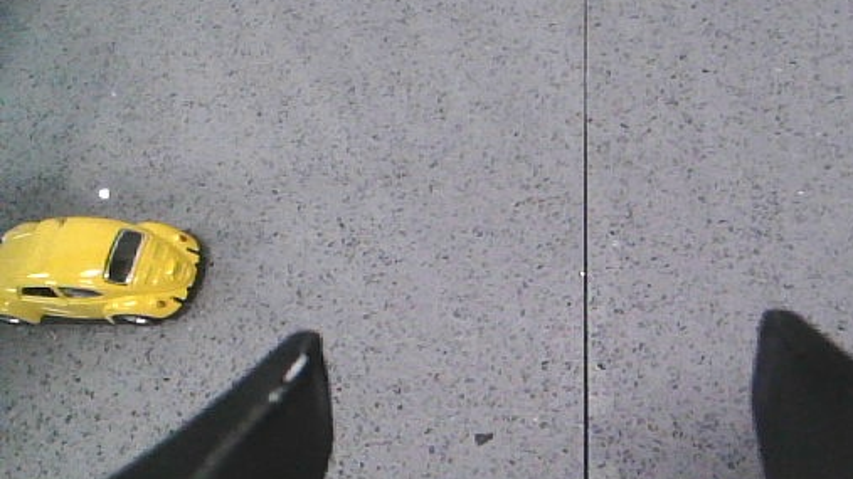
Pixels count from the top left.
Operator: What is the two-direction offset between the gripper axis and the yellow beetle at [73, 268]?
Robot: Left: 0.210 metres and down: 0.106 metres
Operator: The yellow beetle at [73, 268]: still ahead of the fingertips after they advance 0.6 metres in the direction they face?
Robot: Nope
